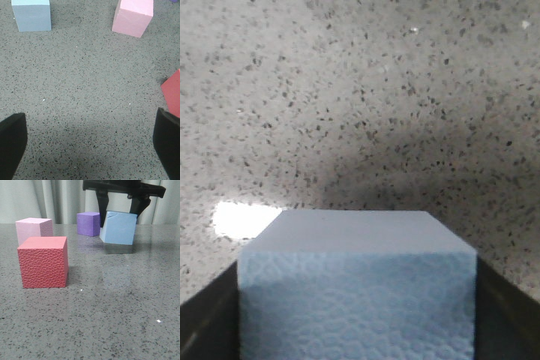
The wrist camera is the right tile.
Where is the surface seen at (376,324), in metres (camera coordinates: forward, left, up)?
(0.094, -0.004, -0.036)

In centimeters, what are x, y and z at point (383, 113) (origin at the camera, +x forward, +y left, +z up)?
(16.9, -1.1, 3.0)

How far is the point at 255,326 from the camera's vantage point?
0.302 feet

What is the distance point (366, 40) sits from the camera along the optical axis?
16.6 cm

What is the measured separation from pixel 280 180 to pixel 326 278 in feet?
0.30

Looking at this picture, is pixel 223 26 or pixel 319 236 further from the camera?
pixel 223 26

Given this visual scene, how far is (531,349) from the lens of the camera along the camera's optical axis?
6.5 cm

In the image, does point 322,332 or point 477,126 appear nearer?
point 322,332

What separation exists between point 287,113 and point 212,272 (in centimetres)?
8.7

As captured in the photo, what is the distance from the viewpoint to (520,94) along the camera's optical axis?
0.16 m

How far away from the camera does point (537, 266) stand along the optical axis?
0.17 meters

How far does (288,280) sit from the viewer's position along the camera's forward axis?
0.09 m

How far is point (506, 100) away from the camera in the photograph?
6.48 inches

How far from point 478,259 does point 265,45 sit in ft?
0.43

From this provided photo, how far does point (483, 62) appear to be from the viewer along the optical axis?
0.536 ft

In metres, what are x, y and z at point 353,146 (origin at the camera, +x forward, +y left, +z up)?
(0.171, 0.003, 0.016)

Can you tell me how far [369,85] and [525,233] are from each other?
0.322 ft

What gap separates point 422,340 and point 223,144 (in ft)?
0.42

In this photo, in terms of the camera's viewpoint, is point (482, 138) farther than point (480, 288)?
Yes

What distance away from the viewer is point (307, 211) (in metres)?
0.14
